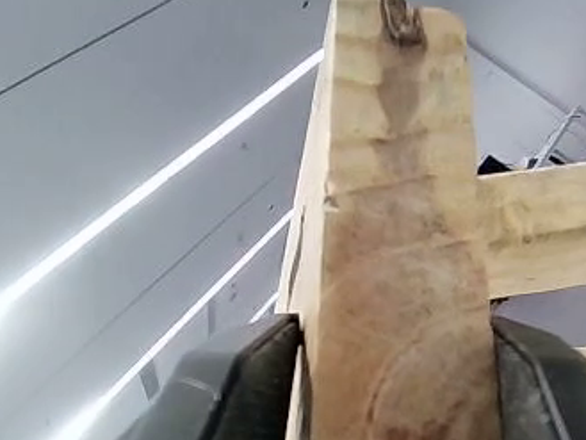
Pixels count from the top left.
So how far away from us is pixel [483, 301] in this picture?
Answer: 9.0 centimeters.
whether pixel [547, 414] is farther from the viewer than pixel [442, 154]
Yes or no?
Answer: No.
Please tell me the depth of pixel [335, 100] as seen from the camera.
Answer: 11.4 centimeters.
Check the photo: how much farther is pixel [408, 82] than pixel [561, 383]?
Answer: My estimate is 4.9 centimeters.
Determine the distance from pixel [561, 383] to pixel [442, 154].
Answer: roughly 5.3 centimeters
